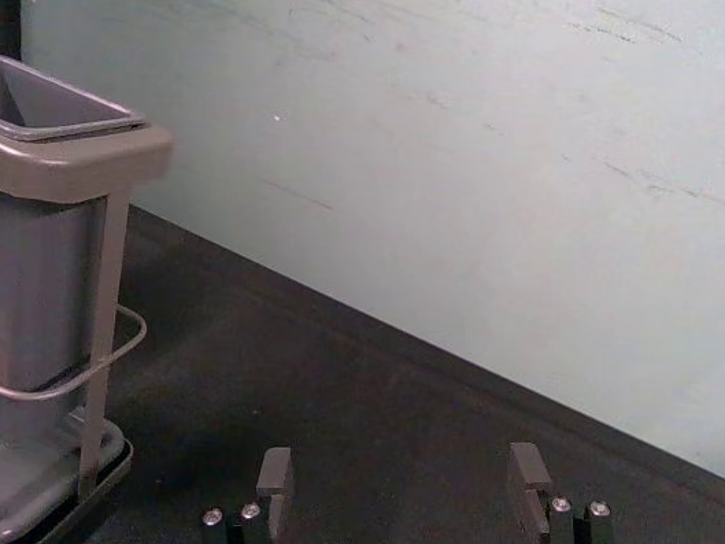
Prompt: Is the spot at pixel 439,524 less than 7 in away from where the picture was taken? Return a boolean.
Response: False

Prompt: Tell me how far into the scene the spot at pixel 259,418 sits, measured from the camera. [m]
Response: I'd estimate 0.30 m.

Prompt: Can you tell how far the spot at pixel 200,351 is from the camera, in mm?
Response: 336 mm, roughly.

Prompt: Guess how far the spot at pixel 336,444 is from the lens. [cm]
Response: About 31 cm from the camera.

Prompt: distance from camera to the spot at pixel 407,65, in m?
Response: About 0.64 m from the camera.

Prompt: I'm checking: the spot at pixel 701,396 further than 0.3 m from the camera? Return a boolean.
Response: True

